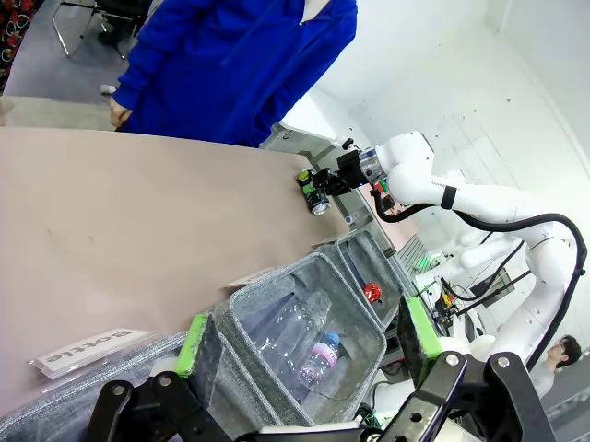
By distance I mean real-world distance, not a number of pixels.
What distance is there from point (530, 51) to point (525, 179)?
125.3 cm

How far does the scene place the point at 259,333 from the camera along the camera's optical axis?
503 mm

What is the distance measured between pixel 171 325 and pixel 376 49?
2905 mm

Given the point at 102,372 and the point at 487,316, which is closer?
the point at 102,372

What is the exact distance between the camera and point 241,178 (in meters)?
0.725

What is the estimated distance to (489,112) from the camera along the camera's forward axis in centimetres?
272.3

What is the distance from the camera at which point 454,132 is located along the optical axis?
2947 millimetres

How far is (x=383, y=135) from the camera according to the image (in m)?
3.377

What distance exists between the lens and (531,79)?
95.26 inches

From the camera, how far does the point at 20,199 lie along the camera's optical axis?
303 millimetres

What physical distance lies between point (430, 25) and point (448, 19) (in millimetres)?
202

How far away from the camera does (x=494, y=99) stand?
2.682 metres

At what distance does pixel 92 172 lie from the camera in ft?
1.367

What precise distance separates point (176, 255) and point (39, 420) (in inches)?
12.58

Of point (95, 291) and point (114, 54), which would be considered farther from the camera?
point (114, 54)

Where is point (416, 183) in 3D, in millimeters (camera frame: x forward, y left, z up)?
(691, -262, 92)

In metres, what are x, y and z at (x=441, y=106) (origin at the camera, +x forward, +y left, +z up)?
(2.996, -1.463, 1.203)

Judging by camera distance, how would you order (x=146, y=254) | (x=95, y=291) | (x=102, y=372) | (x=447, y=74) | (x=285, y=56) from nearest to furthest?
(x=102, y=372) < (x=95, y=291) < (x=146, y=254) < (x=285, y=56) < (x=447, y=74)

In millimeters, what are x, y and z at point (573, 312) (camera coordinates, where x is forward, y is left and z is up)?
(2406, -2764, -861)

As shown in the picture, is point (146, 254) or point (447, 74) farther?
point (447, 74)

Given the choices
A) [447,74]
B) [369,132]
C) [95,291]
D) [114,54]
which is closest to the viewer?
[95,291]

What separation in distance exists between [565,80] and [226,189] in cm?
317.3

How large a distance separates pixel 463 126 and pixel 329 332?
9.882 feet
